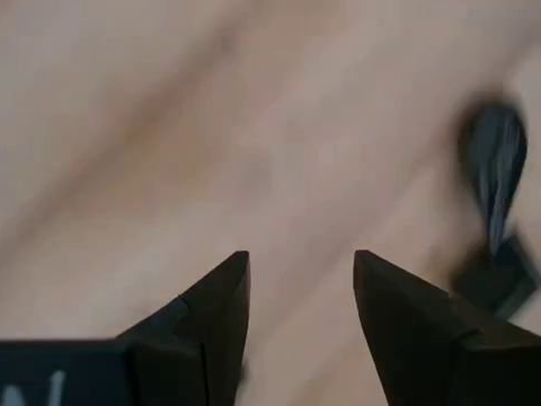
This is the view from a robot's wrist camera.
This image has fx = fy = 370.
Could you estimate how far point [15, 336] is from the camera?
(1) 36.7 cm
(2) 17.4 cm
2
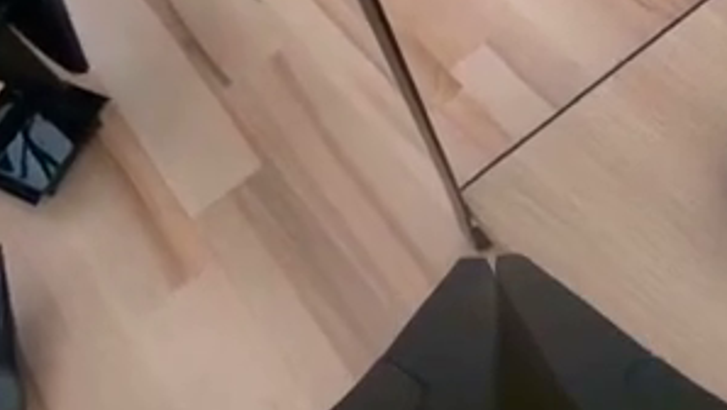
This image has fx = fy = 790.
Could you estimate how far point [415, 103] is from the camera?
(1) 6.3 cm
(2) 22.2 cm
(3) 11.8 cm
2
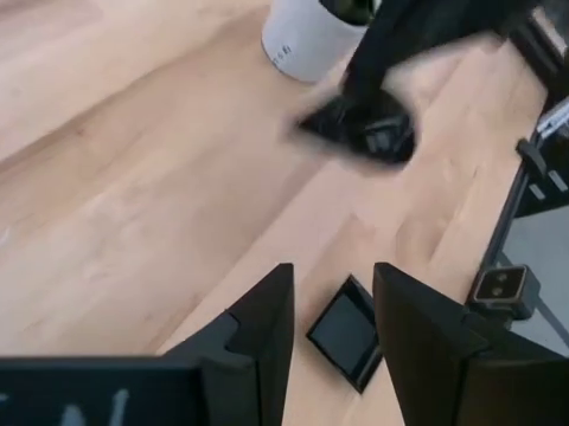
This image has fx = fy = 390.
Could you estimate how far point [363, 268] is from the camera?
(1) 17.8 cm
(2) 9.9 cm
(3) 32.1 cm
3
